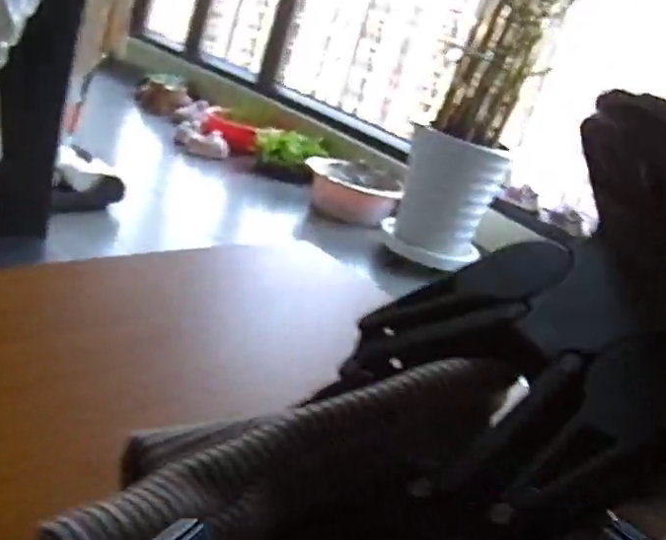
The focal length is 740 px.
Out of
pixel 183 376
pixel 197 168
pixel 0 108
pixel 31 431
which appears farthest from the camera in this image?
pixel 197 168

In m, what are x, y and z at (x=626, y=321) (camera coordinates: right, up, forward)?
(0.097, -0.016, 0.232)

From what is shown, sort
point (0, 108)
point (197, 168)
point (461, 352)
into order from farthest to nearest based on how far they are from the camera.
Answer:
point (197, 168)
point (0, 108)
point (461, 352)

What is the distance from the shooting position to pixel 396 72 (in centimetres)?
279.9

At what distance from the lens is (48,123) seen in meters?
1.570

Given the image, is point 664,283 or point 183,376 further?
point 183,376

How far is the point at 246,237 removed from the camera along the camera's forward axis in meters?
2.112

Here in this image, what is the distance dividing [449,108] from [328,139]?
848 millimetres

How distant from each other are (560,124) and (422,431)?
7.049 ft

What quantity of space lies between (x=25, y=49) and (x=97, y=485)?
1372 mm

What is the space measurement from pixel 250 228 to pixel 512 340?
1.966m

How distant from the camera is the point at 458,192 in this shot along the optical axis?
2.102 metres

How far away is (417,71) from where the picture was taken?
2724 mm

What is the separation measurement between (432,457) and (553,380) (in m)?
0.050

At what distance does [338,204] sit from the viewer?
96.88 inches

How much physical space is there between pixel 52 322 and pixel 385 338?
0.220 metres

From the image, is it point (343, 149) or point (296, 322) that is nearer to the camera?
point (296, 322)

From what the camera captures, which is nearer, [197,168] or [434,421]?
[434,421]

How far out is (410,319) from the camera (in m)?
0.279

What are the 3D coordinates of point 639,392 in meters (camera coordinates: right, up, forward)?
(0.092, -0.036, 0.206)

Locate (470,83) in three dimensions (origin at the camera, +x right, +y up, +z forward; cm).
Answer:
(39.4, 55.8, 211.0)

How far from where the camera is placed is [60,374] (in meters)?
0.359

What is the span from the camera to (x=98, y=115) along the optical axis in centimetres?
298.6
